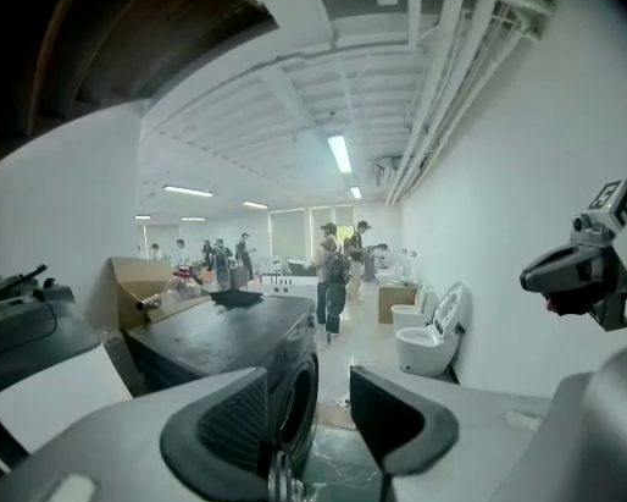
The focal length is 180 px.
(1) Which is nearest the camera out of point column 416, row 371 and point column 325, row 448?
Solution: Point column 325, row 448
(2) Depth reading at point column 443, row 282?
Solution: 2.14 m
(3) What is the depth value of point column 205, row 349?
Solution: 0.41 m
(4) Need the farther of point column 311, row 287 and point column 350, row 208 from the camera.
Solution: Point column 350, row 208
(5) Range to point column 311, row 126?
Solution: 1.90 m
